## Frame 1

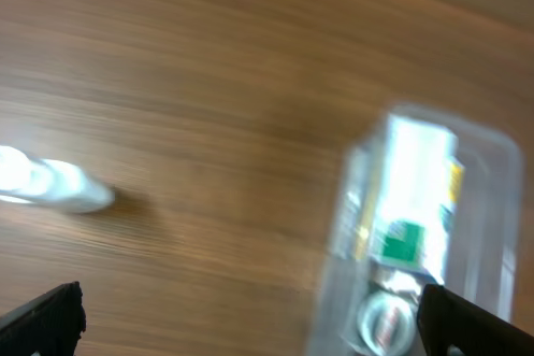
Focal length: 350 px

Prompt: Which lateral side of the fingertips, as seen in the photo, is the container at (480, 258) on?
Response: Right.

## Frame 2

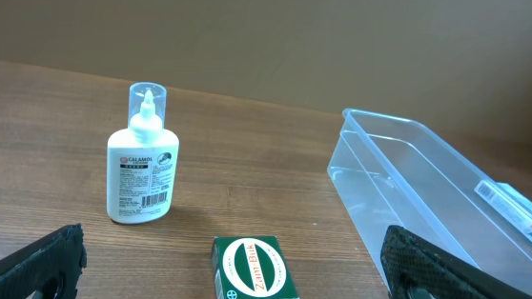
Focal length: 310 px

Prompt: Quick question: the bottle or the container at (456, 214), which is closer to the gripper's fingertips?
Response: The bottle.

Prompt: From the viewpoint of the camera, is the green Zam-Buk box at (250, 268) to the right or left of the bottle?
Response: Right.

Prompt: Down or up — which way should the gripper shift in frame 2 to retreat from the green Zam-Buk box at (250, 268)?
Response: Up.

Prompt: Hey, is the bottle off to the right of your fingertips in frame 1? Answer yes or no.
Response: No.

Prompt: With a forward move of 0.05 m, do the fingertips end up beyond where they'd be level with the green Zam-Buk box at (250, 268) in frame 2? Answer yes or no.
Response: No.

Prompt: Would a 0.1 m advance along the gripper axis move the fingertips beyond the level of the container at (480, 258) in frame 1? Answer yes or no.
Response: No.

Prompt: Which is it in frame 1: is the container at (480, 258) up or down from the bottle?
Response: Down.

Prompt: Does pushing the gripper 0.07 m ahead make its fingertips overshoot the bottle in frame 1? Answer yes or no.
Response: No.

